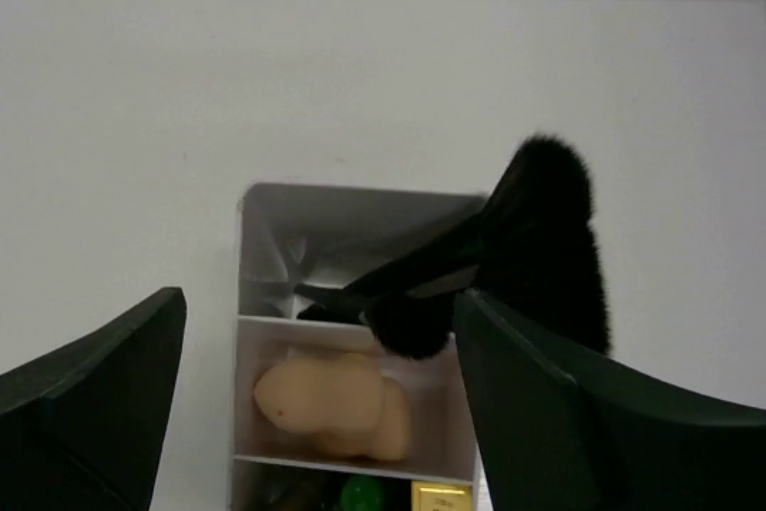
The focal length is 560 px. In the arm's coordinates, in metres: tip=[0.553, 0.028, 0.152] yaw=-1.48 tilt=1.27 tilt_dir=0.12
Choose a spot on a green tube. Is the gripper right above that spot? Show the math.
Green tube: at (362, 498)
Where the gripper would land: (344, 364)
Gap right in the picture ~ 0.006 m
Gap up in the picture ~ -0.053 m
Picture right, in the arm's axes = (cos(yaw), sin(yaw)) = (cos(-1.48), sin(-1.48)) = (0.091, -0.996)
Picture up, in the arm's axes = (-sin(yaw), cos(yaw)) = (0.996, 0.091)
Move = gap right * picture right + gap up * picture up = 0.006 * (0.091, -0.996) + (-0.053) * (0.996, 0.091) = (-0.052, -0.011) m
Target = tip + move = (0.553, 0.028) + (-0.052, -0.011) = (0.501, 0.017) m
Length of the move = sqrt((-0.052)**2 + (-0.011)**2) = 0.053 m
Lined up (within 0.02 m)? 0.053 >= 0.02, so no
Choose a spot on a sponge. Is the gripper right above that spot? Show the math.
Sponge: at (326, 406)
Where the gripper would land: (344, 364)
Gap right in the picture ~ -0.008 m
Gap up in the picture ~ -0.017 m
Picture right, in the arm's axes = (cos(yaw), sin(yaw)) = (cos(-1.48), sin(-1.48)) = (0.091, -0.996)
Picture up, in the arm's axes = (-sin(yaw), cos(yaw)) = (0.996, 0.091)
Move = gap right * picture right + gap up * picture up = -0.008 * (0.091, -0.996) + (-0.017) * (0.996, 0.091) = (-0.018, 0.006) m
Target = tip + move = (0.553, 0.028) + (-0.018, 0.006) = (0.535, 0.034) m
Length of the move = sqrt((-0.018)**2 + 0.006**2) = 0.019 m
Lined up (within 0.02 m)? 0.019 < 0.02, so yes
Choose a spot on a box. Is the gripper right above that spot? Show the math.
Box: at (244, 245)
Where the gripper would land: (344, 364)
Gap right in the picture ~ -0.034 m
Gap up in the picture ~ 0.037 m
Picture right, in the arm's axes = (cos(yaw), sin(yaw)) = (cos(-1.48), sin(-1.48)) = (0.091, -0.996)
Picture up, in the arm's axes = (-sin(yaw), cos(yaw)) = (0.996, 0.091)
Move = gap right * picture right + gap up * picture up = -0.034 * (0.091, -0.996) + 0.037 * (0.996, 0.091) = (0.034, 0.037) m
Target = tip + move = (0.553, 0.028) + (0.034, 0.037) = (0.587, 0.065) m
Length of the move = sqrt(0.034**2 + 0.037**2) = 0.050 m
Lined up (within 0.02 m)? 0.050 >= 0.02, so no
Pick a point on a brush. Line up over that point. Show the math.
Brush: at (547, 229)
Where the gripper would land: (344, 364)
Gap right in the picture ~ 0.067 m
Gap up in the picture ~ 0.024 m
Picture right, in the arm's axes = (cos(yaw), sin(yaw)) = (cos(-1.48), sin(-1.48)) = (0.091, -0.996)
Picture up, in the arm's axes = (-sin(yaw), cos(yaw)) = (0.996, 0.091)
Move = gap right * picture right + gap up * picture up = 0.067 * (0.091, -0.996) + 0.024 * (0.996, 0.091) = (0.030, -0.065) m
Target = tip + move = (0.553, 0.028) + (0.030, -0.065) = (0.583, -0.037) m
Length of the move = sqrt(0.030**2 + (-0.065)**2) = 0.072 m
Lined up to begin with (within 0.02 m)? 0.072 >= 0.02, so no
